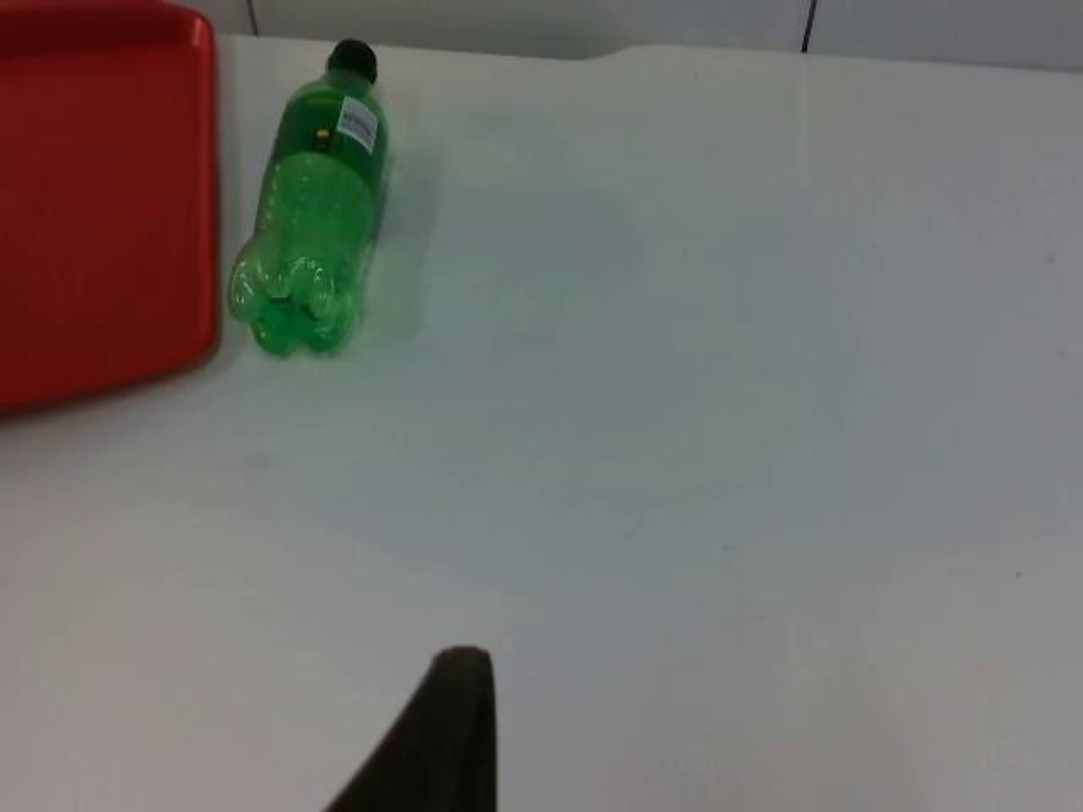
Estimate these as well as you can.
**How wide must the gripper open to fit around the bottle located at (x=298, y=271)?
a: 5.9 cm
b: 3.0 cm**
a

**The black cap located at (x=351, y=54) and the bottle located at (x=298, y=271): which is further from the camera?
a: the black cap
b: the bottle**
a

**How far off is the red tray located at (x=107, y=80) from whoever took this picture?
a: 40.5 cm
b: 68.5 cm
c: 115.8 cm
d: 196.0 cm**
b

